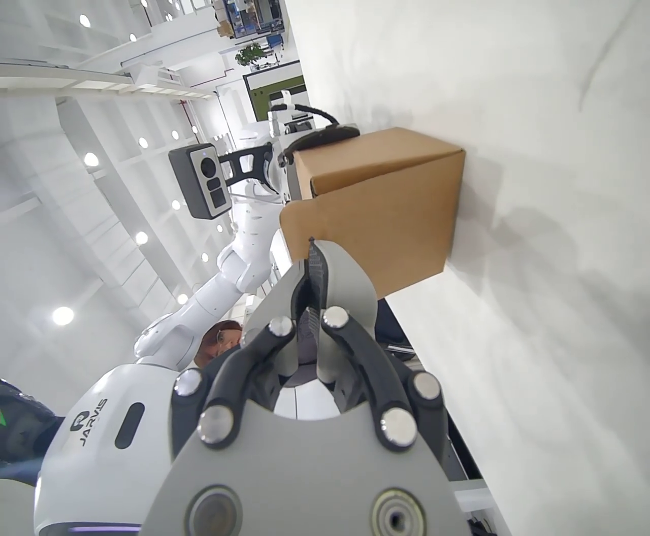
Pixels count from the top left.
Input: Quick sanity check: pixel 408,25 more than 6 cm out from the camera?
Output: yes
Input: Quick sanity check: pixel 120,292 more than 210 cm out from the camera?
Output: yes
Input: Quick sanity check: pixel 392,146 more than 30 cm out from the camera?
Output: no
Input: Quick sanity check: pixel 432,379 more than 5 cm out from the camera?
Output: yes
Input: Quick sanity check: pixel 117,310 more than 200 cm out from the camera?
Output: yes
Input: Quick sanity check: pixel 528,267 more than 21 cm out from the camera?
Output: no
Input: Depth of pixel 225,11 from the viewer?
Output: 425.5 cm
